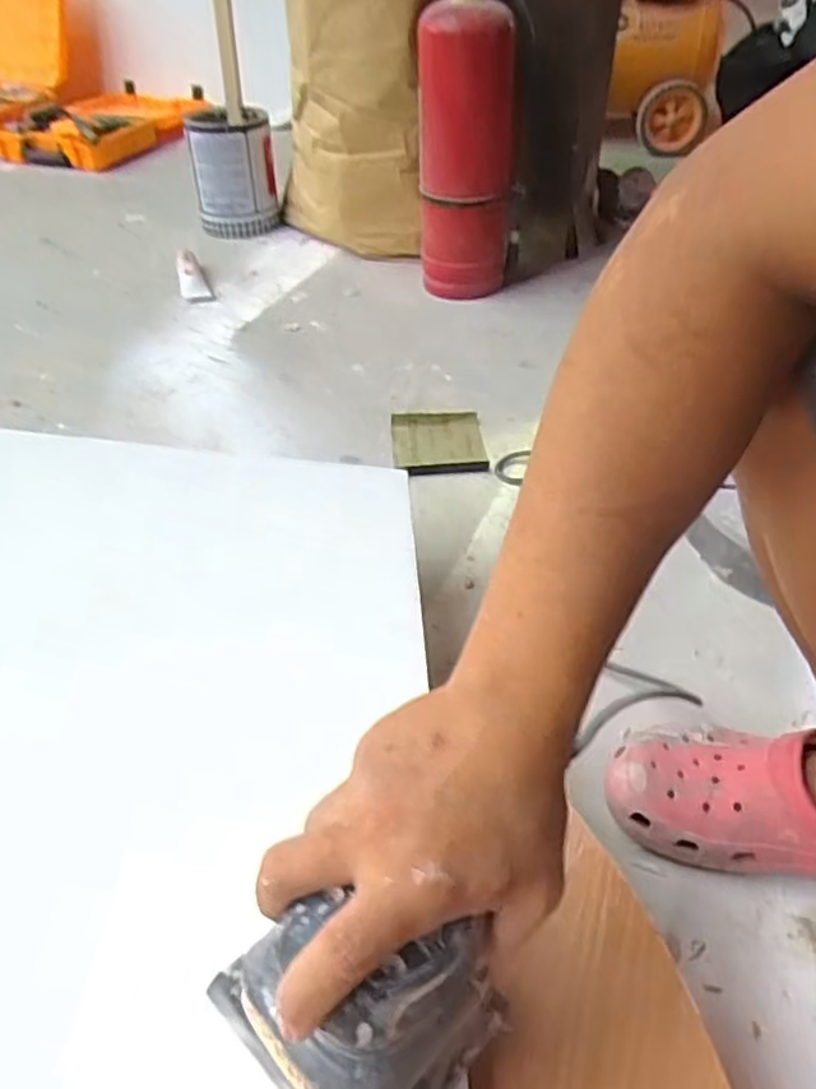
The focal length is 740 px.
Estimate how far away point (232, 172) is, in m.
1.461
